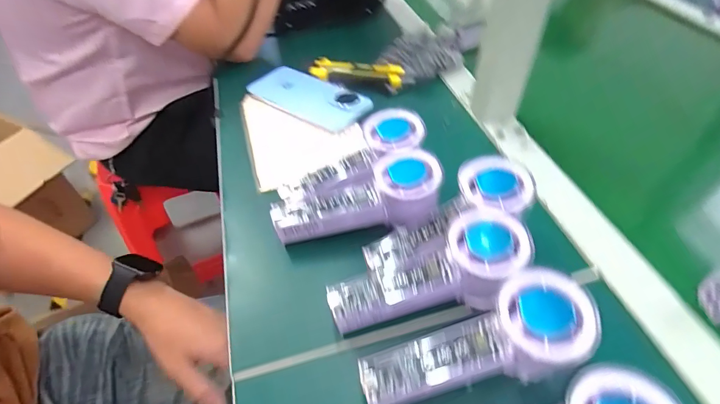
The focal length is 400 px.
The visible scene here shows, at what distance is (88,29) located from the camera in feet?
1.86

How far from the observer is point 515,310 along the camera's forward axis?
24.8 cm

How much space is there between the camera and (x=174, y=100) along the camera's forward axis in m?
0.71

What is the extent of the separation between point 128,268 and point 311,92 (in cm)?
28.9

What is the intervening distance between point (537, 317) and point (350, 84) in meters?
0.39

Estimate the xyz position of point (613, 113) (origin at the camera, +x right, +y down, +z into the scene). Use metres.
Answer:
(0.391, -0.137, 0.610)

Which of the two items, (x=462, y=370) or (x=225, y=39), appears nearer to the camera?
(x=462, y=370)

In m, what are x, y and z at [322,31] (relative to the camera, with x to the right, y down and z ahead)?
(-0.061, -0.279, 0.646)

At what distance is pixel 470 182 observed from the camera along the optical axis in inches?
12.90

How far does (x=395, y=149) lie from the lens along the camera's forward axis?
353mm

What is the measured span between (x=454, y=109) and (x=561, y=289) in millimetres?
267

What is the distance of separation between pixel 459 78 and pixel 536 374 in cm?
40.2

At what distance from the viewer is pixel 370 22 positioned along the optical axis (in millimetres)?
650

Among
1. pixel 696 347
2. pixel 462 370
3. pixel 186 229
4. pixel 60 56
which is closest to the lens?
pixel 462 370

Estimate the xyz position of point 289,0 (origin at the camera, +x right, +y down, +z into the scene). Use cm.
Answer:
(-11.1, -31.8, 62.5)

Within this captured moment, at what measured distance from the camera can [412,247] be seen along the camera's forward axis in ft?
1.02

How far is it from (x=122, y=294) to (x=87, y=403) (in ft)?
0.46

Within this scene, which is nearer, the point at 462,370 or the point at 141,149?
the point at 462,370

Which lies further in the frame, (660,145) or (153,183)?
(153,183)

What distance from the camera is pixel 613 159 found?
25.15 inches

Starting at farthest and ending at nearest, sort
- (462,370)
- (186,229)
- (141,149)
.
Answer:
(186,229) > (141,149) > (462,370)

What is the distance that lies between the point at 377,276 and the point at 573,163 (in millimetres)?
493

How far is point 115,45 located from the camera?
0.59 metres
